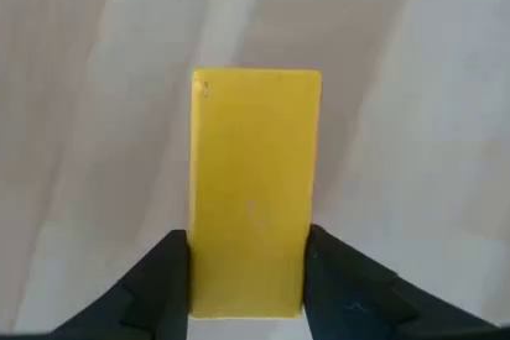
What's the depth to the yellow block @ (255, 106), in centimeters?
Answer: That's 9.2 centimeters.
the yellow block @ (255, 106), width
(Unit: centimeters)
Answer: I'd put it at 2.9 centimeters.
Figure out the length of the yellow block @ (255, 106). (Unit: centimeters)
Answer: Around 5.9 centimeters, longest side.
